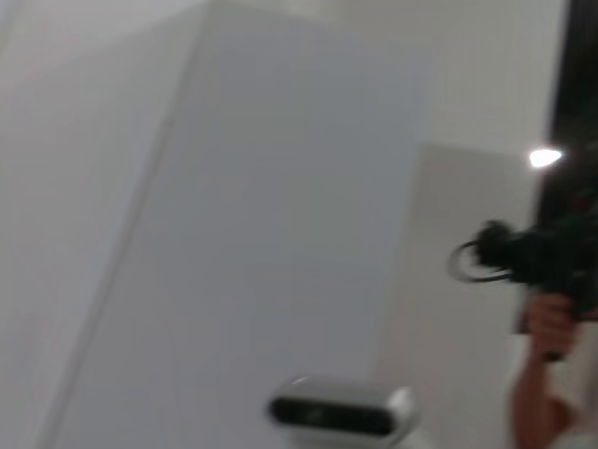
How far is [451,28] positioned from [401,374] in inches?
43.80

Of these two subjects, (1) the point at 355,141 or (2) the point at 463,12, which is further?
(2) the point at 463,12

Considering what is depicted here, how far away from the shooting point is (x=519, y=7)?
2180 millimetres

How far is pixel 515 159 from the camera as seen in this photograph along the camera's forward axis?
1994 mm

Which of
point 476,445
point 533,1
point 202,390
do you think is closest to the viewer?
point 202,390

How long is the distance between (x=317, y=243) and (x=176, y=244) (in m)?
0.20

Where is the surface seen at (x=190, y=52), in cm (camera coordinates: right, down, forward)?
(-16.9, -26.9, 104.9)

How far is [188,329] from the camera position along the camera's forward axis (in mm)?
922

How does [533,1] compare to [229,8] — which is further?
[533,1]

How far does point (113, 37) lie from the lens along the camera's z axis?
814 millimetres

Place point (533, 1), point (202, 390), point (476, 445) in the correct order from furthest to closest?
point (533, 1)
point (476, 445)
point (202, 390)

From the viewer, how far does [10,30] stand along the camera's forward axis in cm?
62.9

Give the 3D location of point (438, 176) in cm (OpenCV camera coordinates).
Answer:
(41.0, -14.1, 199.1)

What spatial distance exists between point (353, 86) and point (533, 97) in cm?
120.0

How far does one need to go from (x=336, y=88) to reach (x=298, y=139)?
4.21 inches

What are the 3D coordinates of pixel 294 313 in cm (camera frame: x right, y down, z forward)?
(-0.7, 12.3, 92.8)

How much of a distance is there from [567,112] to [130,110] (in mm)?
4061

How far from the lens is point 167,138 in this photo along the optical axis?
100.6 centimetres

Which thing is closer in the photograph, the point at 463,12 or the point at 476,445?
the point at 476,445

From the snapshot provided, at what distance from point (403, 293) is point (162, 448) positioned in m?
1.12

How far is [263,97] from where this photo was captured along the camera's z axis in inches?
40.78

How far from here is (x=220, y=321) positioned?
925mm

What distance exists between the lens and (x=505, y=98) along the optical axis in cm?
206.5
